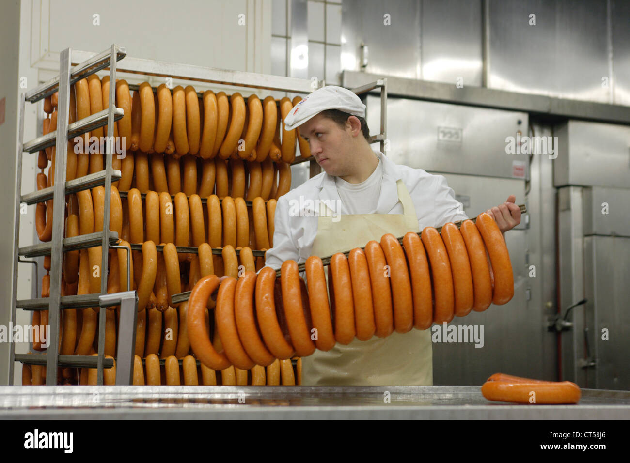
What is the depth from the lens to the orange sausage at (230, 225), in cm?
310.9
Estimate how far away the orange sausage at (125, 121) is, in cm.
293.9
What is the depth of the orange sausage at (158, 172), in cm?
315.2
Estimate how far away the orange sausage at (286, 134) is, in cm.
327.1
